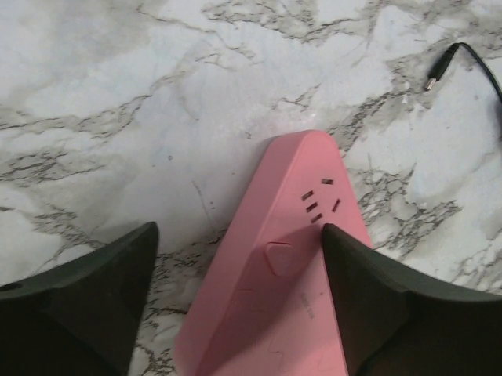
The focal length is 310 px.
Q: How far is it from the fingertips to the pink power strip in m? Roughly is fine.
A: 0.04 meters
